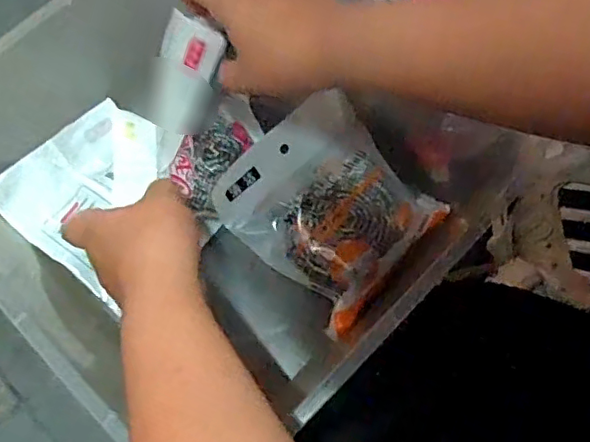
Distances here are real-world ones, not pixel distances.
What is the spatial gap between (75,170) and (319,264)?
0.683 ft

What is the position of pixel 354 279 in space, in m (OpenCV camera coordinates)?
(0.044, 0.043, 0.437)

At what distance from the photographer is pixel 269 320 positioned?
468mm

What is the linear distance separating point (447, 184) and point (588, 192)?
105 mm

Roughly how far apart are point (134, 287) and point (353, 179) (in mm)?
220

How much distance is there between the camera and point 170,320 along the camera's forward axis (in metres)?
0.268

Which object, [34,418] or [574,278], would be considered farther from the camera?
[34,418]

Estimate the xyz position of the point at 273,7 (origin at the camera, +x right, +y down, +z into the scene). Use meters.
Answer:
(-0.013, -0.128, 0.352)

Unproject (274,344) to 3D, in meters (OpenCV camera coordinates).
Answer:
(-0.016, 0.097, 0.461)

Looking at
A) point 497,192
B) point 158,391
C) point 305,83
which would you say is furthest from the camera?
point 497,192

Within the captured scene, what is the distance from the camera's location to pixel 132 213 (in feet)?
1.110

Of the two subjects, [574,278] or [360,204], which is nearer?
[574,278]

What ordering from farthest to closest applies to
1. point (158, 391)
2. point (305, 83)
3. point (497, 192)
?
1. point (497, 192)
2. point (305, 83)
3. point (158, 391)

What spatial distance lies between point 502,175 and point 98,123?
322mm

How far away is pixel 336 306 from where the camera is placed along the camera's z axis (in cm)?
44.4

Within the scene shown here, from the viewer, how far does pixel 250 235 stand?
45.5 cm

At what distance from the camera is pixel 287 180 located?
46.0 cm

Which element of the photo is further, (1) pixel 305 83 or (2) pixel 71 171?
(2) pixel 71 171

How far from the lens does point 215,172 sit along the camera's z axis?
45.1 cm

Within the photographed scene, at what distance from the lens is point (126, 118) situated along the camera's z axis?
481 mm

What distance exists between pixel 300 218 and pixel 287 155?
0.169 ft

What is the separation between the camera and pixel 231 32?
0.376m

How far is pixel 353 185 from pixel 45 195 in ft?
0.786
